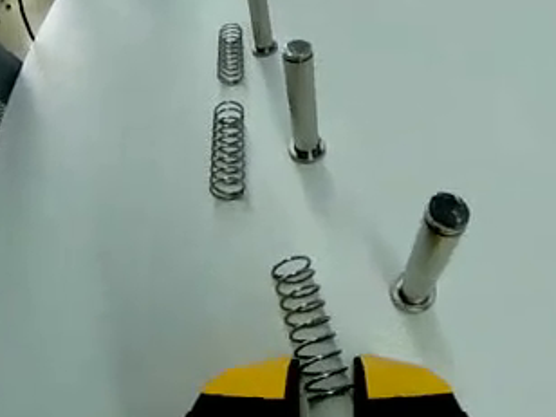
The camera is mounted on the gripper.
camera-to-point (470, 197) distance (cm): 15.2
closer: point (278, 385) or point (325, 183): point (278, 385)
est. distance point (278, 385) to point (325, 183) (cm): 9.6
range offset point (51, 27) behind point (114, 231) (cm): 16.0
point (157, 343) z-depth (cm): 13.6
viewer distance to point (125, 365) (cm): 13.2
